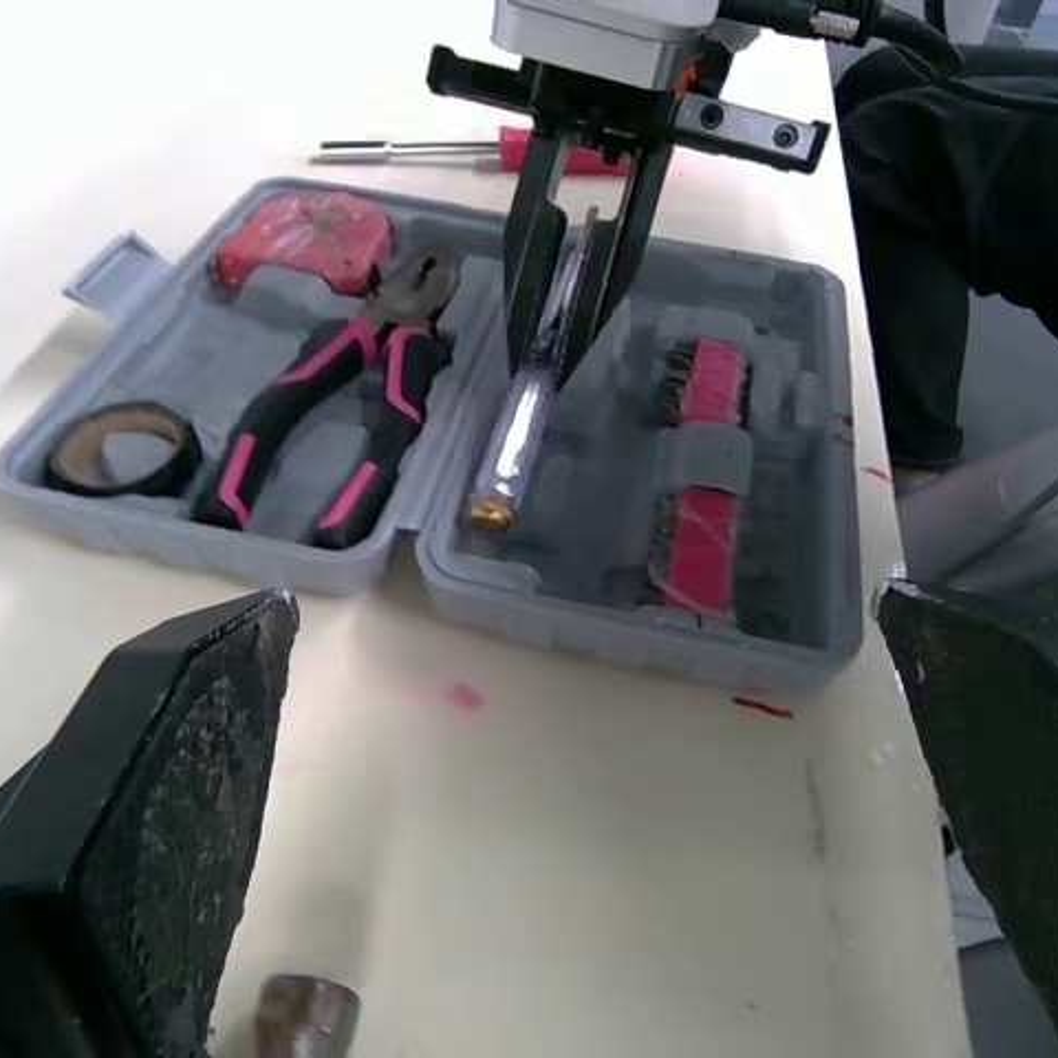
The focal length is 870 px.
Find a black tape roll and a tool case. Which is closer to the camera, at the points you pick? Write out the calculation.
Black tape roll: at (73, 457), depth ~ 25.8 cm
Tool case: at (195, 347), depth ~ 30.5 cm
Compare the depths: 25.8 < 30.5
Closer: black tape roll
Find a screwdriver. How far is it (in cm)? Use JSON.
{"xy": [347, 148], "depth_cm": 42.6}
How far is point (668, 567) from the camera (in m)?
0.235
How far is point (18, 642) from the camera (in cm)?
22.9
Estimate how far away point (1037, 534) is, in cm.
38.5
